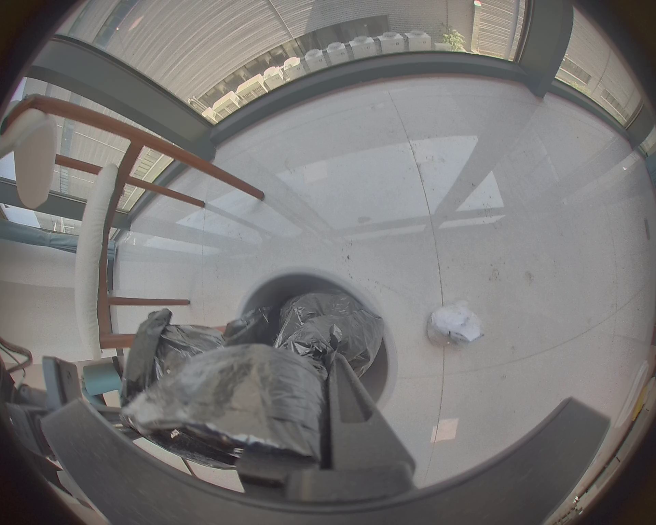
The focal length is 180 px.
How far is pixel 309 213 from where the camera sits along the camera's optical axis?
463 mm

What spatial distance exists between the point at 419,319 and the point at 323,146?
53.0 cm

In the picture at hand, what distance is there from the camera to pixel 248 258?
0.52 m

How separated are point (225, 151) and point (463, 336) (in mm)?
984

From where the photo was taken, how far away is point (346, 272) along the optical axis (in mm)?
425

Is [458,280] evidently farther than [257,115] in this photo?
No

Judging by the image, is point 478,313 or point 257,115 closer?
point 478,313

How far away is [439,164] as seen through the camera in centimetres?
35.6

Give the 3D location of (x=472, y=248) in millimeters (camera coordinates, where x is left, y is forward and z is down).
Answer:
(-337, 333, -37)

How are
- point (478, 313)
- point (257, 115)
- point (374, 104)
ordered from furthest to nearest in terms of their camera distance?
1. point (257, 115)
2. point (374, 104)
3. point (478, 313)

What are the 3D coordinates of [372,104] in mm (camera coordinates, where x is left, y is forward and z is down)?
(-143, 414, -491)

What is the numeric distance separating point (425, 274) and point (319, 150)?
17.42 inches

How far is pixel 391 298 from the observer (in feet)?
1.28

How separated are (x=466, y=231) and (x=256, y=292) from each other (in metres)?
0.45

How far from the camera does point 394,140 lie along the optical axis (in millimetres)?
393

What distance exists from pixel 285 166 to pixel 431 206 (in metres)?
0.43

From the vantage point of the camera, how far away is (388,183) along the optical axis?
15.65 inches

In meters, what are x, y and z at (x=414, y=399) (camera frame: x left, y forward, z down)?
(-0.224, 0.349, 0.337)

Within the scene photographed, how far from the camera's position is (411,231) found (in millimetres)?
380

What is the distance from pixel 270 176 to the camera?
51.5cm

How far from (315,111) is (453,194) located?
0.51 m

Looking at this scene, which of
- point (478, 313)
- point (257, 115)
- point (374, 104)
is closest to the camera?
point (478, 313)

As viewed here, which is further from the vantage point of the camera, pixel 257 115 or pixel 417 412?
pixel 257 115
